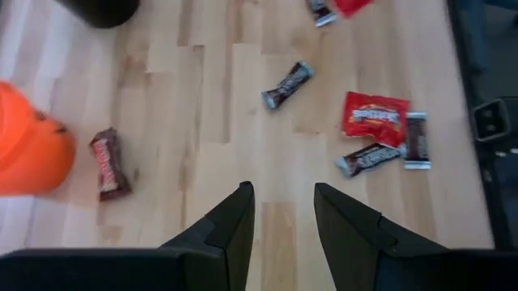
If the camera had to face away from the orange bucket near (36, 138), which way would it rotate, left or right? right
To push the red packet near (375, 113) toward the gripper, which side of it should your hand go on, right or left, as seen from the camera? right
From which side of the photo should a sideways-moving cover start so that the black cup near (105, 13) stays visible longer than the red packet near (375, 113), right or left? right
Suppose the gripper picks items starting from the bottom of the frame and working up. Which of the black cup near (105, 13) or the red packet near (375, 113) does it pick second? the black cup
